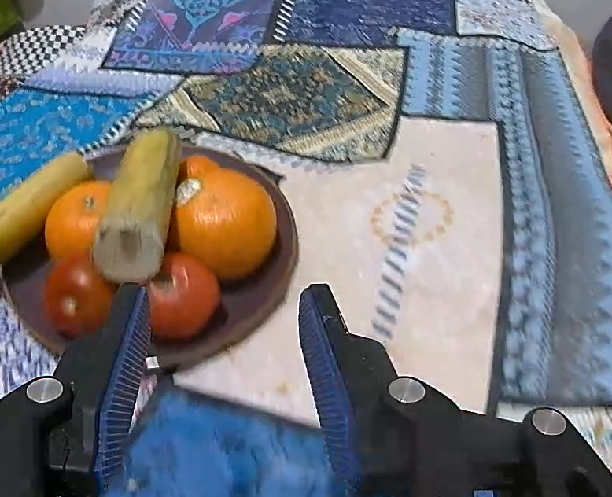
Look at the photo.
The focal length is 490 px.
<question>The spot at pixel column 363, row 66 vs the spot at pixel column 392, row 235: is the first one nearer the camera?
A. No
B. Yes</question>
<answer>A</answer>
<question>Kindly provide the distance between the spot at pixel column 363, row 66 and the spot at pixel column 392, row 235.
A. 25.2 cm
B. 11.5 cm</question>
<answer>A</answer>
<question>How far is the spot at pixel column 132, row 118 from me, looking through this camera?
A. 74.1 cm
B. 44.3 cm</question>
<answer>B</answer>
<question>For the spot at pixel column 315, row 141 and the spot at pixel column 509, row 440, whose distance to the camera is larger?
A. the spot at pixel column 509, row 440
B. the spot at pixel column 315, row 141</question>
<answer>B</answer>
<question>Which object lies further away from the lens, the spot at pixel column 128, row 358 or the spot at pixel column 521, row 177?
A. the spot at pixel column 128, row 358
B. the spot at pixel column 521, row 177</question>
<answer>B</answer>
